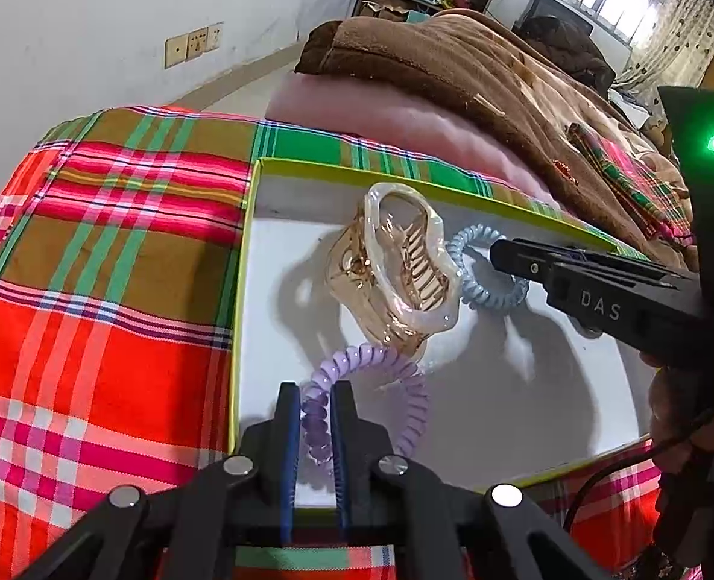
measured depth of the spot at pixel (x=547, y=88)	68.4 centimetres
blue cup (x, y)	not found
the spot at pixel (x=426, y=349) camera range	16.9 centimetres
